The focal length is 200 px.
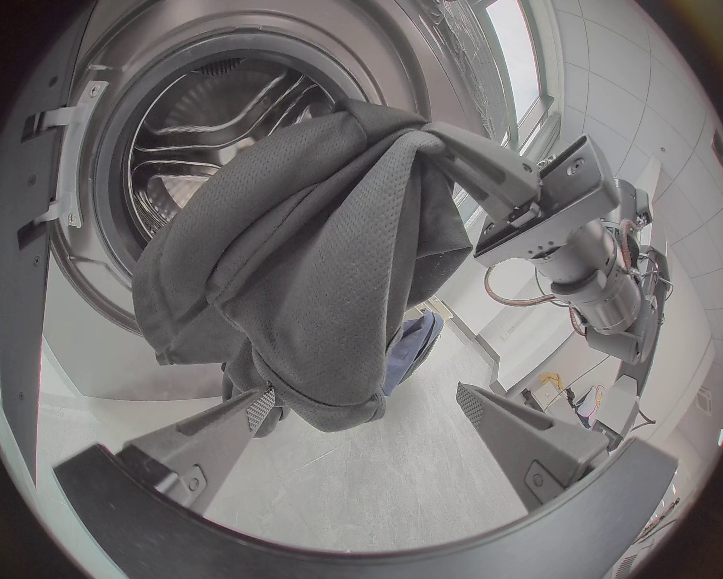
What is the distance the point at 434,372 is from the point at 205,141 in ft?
4.516

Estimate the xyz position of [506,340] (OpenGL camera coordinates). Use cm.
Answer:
(180.2, -64.1, -201.9)

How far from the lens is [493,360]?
2122 millimetres

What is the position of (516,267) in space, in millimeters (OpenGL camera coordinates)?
(1701, 230, -1774)

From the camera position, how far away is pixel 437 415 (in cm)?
78.9

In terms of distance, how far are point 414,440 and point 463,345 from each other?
1506 millimetres

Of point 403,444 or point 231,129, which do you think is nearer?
point 231,129

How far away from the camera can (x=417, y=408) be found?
76.1 centimetres

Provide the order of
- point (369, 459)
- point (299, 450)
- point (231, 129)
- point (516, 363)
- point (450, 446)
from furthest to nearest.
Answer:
point (516, 363), point (450, 446), point (369, 459), point (299, 450), point (231, 129)

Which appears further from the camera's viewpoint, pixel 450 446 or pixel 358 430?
pixel 450 446

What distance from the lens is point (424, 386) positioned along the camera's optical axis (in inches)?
36.29

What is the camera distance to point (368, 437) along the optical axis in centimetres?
53.0

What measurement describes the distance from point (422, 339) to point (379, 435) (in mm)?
356

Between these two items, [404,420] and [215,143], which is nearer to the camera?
[215,143]

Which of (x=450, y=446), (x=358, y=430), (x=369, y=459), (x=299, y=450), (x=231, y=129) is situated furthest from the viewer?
(x=450, y=446)

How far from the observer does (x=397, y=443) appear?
22.15 inches

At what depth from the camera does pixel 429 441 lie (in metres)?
0.633

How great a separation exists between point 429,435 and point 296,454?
0.557 m

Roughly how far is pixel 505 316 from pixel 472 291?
561 millimetres

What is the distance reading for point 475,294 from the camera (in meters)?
2.050

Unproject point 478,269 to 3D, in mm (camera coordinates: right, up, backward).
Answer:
(1330, 213, -2004)

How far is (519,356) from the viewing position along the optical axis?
1486 mm

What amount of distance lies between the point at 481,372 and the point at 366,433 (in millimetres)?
1572
